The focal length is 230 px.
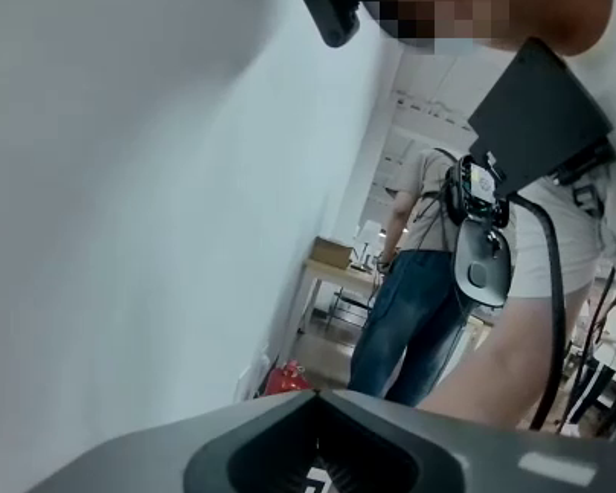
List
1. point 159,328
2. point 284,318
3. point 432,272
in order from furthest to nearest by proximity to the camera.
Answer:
1. point 284,318
2. point 432,272
3. point 159,328

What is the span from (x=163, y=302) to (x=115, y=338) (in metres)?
0.066

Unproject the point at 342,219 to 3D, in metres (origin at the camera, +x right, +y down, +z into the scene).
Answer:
(0.332, -0.273, 2.250)

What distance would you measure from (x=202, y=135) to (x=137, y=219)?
3.97 inches

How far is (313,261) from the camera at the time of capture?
3.439 feet

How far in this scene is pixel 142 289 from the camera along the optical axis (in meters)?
0.190

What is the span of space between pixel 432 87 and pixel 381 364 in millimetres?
3102

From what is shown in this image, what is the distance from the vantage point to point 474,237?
1.868 feet

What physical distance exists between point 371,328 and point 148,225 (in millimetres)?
735

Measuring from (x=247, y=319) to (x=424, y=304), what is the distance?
1.733 feet

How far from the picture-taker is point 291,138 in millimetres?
431

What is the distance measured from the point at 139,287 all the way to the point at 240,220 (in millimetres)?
184

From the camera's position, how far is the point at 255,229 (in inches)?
16.25

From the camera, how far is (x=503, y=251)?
558 mm

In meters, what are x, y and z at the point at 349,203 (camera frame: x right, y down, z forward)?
(0.413, -0.433, 2.290)

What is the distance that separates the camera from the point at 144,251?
0.184 metres

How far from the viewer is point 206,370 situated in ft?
1.170

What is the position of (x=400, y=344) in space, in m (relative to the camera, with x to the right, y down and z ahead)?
(0.309, 0.323, 0.686)

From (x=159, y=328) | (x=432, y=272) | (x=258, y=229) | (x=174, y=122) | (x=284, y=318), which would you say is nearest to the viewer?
(x=174, y=122)

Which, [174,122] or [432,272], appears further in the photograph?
[432,272]

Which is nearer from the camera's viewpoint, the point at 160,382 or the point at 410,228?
the point at 160,382

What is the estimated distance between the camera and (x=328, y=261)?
112.9 centimetres

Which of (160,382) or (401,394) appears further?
(401,394)
